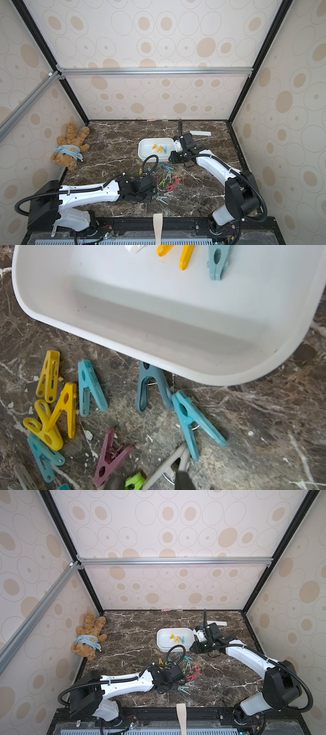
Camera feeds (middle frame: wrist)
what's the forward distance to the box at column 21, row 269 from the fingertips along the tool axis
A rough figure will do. approx. 16 cm
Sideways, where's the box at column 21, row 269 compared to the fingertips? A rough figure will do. left by 12 cm
